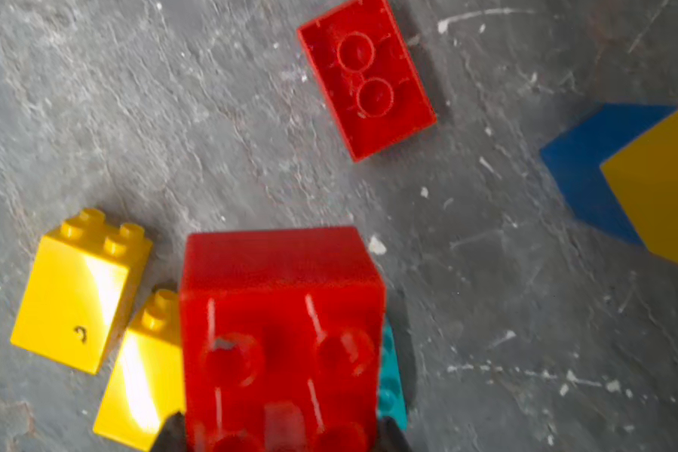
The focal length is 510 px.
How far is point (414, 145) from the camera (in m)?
0.20
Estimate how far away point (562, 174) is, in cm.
19.0
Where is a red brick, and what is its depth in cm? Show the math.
Location: (281, 308)
Edges: (185, 415), (376, 415)
Apparent size = 376 - 185 = 191 px
Physical size ≈ 3.0 cm
Depth = focal length × physical size / apparent size = 510 × 3.0 / 191 = 8.0 cm
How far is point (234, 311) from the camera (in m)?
0.08
